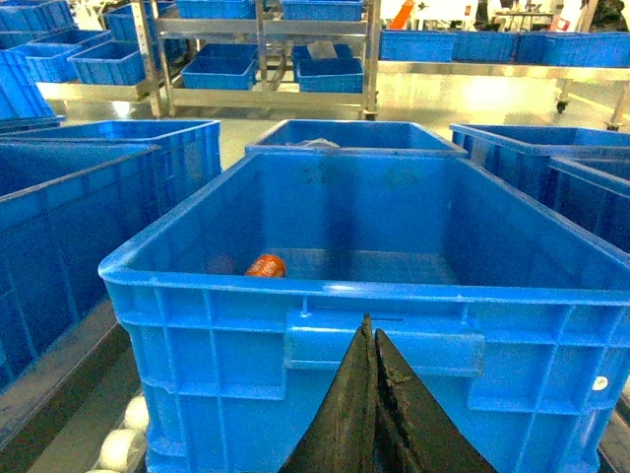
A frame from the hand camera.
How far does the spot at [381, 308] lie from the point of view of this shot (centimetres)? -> around 20.6 centimetres
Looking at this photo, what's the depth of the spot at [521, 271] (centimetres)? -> around 35.7 centimetres
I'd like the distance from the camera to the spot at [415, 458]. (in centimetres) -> around 6.1 centimetres
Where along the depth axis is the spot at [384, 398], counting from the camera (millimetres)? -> around 76 millimetres
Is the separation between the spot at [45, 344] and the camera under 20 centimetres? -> no
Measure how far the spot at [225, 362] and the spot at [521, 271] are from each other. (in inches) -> around 10.8 inches
